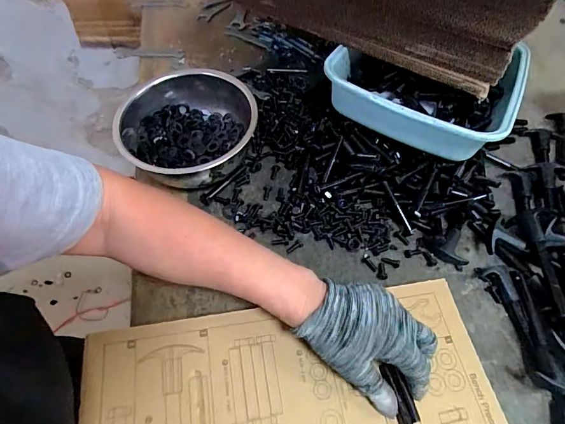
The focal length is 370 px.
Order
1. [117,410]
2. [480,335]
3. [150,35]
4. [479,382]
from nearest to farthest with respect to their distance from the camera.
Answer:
1. [117,410]
2. [479,382]
3. [480,335]
4. [150,35]

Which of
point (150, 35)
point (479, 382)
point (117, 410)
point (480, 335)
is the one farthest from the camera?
point (150, 35)

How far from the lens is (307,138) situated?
50.2 centimetres

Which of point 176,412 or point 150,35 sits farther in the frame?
point 150,35

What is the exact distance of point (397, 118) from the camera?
43.7 centimetres

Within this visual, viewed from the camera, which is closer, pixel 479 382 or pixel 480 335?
pixel 479 382

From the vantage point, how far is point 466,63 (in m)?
0.451

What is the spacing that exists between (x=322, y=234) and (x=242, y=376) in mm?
185

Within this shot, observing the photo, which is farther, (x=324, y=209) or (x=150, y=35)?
(x=150, y=35)

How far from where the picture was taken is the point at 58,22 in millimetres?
732

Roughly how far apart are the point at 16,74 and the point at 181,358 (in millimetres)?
812

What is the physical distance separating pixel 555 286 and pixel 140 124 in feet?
1.739

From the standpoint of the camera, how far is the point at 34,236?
10.47 inches

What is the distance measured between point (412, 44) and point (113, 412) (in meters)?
0.517

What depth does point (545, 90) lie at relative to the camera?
2.169ft

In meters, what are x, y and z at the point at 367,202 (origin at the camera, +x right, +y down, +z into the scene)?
(0.110, -0.013, 0.473)

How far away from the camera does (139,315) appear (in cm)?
38.7

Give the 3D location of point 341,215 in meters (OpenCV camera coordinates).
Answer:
(0.075, 0.004, 0.460)

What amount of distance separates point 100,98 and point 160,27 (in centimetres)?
29.6

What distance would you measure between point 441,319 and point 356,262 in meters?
0.108

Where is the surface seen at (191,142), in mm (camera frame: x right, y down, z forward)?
(-120, -92, 481)

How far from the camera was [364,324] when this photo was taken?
31.7cm

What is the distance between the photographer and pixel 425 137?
444mm
